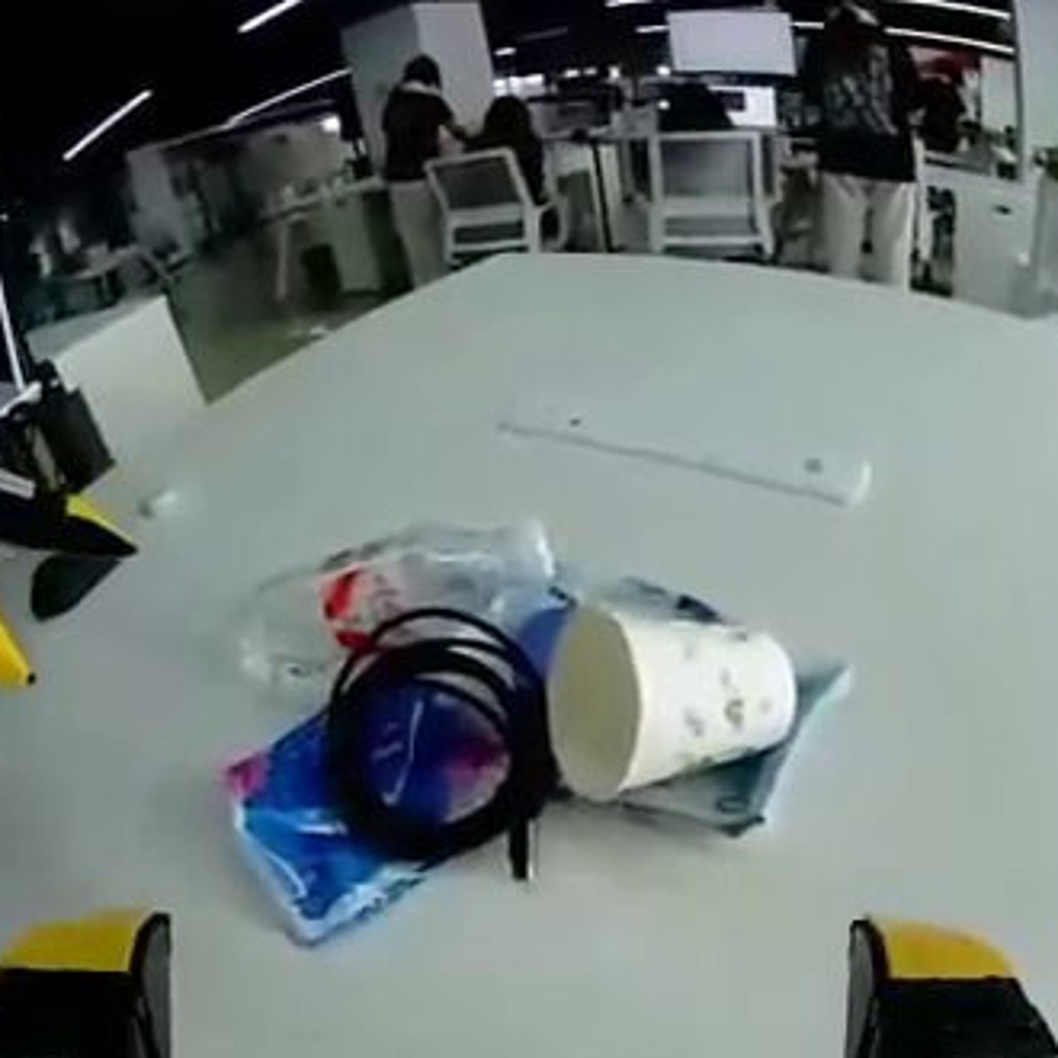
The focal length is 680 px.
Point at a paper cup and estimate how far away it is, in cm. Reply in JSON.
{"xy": [655, 700], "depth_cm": 21.7}
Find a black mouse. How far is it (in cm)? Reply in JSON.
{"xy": [65, 578], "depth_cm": 49.1}
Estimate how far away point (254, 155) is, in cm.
411.9
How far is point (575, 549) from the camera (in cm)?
41.3
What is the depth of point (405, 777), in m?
0.29
